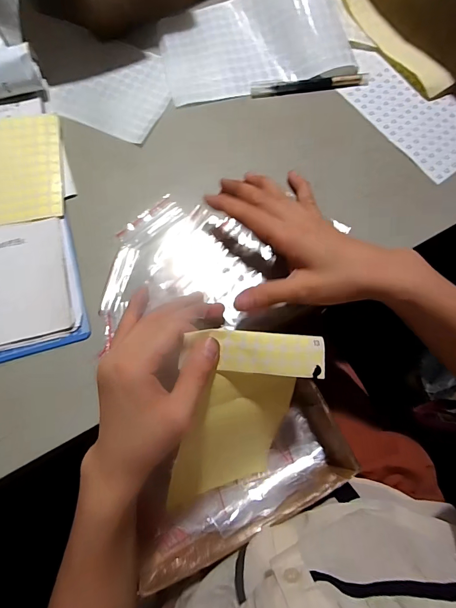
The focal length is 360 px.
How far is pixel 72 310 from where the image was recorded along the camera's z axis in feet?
1.067

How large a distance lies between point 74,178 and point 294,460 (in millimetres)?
404

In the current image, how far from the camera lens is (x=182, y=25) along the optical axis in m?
0.423

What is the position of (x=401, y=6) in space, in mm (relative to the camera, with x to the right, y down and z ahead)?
(218, -373, 446)

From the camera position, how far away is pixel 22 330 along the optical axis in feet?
1.051

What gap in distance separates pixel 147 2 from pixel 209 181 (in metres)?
0.240

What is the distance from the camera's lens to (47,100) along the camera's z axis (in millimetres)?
395

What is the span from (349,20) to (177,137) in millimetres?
257

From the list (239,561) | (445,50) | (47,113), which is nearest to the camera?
(239,561)

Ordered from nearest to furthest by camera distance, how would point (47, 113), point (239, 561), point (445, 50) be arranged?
1. point (239, 561)
2. point (47, 113)
3. point (445, 50)

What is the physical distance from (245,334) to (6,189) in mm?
277

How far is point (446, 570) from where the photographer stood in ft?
0.791

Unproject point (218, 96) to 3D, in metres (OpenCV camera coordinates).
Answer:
(-0.010, -0.236, 0.407)

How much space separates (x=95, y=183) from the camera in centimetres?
37.8

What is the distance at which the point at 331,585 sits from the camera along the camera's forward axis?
0.248 meters

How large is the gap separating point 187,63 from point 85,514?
1.528 feet

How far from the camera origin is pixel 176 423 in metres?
0.246

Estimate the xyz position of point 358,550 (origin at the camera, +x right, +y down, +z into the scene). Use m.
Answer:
(0.099, 0.188, 0.272)

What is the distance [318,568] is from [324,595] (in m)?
0.022

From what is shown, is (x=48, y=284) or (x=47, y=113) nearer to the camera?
(x=48, y=284)

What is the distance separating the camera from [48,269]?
13.15 inches

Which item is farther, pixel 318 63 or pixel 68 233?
pixel 318 63

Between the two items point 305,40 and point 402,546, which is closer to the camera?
point 402,546
